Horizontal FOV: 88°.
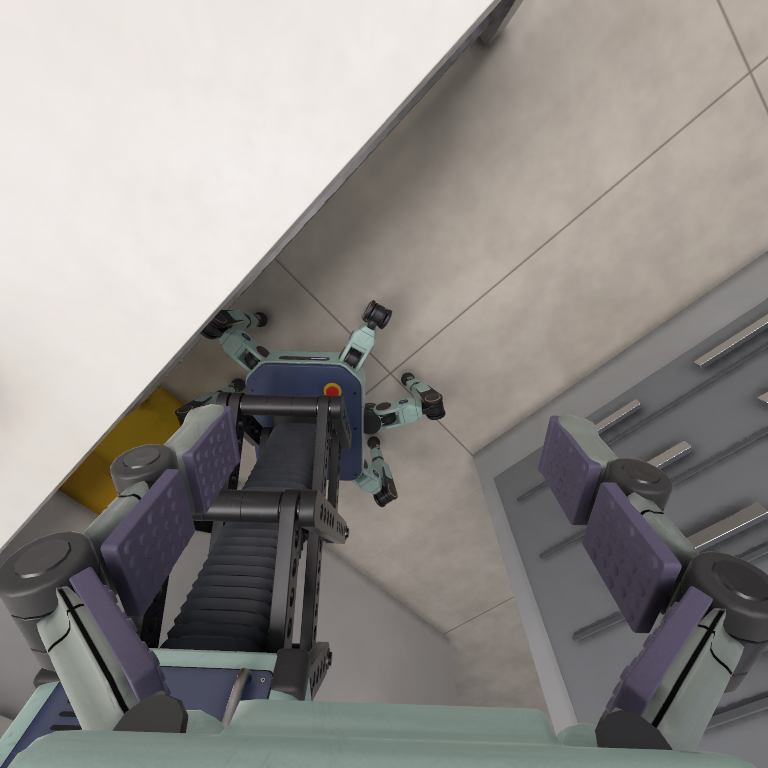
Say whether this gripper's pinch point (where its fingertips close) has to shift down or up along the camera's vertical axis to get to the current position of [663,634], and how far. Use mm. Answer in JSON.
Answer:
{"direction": "down", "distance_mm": 23}

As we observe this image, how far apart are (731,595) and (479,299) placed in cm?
121.9

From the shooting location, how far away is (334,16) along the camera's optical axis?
0.370 metres

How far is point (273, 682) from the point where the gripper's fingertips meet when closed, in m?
0.427

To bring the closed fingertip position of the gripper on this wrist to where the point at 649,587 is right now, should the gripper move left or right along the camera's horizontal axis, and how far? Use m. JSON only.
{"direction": "right", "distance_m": 0.054}

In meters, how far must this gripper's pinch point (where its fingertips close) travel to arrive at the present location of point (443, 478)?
1.453

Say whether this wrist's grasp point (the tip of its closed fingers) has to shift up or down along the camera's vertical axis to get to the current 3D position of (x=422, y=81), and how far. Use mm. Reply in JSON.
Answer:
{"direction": "up", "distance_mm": 318}

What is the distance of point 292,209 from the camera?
1.451ft

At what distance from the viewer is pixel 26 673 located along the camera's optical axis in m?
0.801

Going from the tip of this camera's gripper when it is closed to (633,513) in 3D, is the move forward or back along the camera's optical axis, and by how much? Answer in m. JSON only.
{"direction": "back", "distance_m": 0.047}

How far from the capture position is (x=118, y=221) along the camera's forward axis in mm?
452

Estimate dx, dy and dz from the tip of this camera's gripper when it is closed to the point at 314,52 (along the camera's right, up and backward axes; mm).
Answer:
(-69, 337, -243)

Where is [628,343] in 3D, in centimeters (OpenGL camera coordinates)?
(78.8, 13.0, -128.0)

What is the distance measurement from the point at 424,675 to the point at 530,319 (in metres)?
1.505

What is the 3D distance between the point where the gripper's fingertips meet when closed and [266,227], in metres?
0.393

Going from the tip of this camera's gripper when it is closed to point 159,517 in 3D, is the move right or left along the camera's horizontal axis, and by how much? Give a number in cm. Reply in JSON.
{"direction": "left", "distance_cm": 5.5}

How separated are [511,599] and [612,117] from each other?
6.077 feet

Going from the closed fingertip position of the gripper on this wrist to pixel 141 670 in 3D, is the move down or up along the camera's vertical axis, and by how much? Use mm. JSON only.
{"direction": "down", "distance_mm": 25}

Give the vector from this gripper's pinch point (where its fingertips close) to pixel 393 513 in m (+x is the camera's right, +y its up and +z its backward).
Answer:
(0.037, -0.507, -1.475)

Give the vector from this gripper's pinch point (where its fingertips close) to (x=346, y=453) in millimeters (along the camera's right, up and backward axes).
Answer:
(-109, -180, -997)
